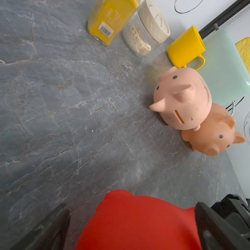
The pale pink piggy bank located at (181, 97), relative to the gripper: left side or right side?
Right
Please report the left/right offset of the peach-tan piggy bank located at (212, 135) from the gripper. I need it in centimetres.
Right: 16.7 cm
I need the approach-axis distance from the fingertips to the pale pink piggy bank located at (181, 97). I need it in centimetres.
Approximately 16.4 cm
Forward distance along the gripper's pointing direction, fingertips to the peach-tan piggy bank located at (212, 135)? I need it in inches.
Approximately 7.4 in
